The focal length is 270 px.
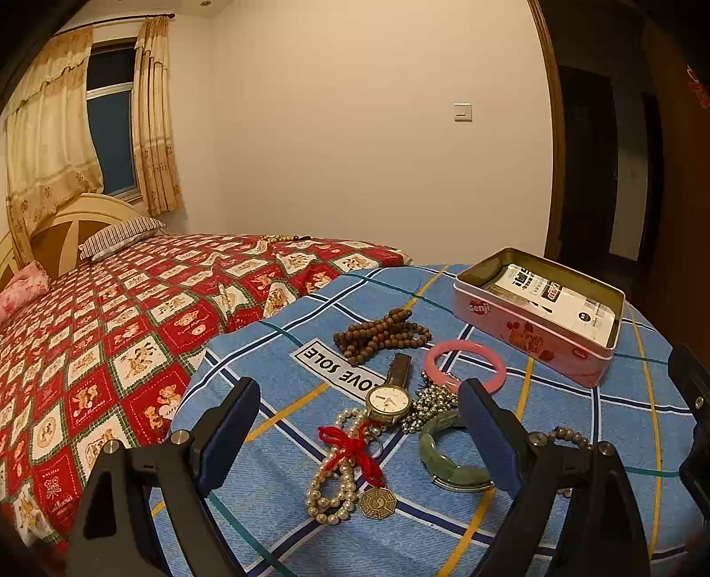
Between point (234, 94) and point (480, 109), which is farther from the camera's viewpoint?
point (234, 94)

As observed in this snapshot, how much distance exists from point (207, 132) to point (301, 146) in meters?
0.953

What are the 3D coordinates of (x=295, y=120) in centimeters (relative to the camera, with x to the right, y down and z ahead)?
(-38.3, -114.3, 136.1)

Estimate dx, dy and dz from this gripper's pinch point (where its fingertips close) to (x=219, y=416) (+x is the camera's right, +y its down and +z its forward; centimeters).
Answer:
(-4.6, 0.2, -5.3)

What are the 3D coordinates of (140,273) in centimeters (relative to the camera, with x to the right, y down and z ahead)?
(-64.1, -9.9, 61.4)

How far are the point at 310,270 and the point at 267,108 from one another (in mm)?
1638

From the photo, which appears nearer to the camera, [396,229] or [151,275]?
[151,275]

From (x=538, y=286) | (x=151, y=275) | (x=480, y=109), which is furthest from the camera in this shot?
(x=480, y=109)

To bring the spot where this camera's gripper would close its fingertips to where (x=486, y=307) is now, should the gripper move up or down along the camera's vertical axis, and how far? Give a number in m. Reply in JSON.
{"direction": "up", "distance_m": 0.034}

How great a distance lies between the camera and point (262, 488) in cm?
13.7

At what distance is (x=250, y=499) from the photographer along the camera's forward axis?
0.422 ft

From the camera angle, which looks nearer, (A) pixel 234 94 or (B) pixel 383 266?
(B) pixel 383 266

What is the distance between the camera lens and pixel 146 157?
1283mm

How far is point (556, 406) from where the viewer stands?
0.174 metres

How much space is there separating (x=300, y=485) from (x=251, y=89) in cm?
213.7

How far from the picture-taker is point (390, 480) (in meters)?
0.147

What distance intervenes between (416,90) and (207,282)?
1286 mm

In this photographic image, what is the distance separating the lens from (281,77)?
48.39 inches

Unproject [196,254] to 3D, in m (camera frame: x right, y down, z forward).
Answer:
(-0.482, -0.157, 0.704)

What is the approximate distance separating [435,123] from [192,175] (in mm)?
1815

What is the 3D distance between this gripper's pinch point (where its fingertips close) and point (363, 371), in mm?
113

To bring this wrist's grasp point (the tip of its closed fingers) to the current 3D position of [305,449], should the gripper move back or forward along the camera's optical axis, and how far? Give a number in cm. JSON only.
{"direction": "forward", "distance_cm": 3.8}

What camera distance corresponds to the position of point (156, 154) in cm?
133.9

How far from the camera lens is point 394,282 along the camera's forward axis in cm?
36.7

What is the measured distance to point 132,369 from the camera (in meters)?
0.242

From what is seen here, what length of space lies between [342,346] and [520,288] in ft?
0.866

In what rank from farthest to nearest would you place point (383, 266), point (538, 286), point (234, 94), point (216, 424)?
point (234, 94), point (383, 266), point (538, 286), point (216, 424)
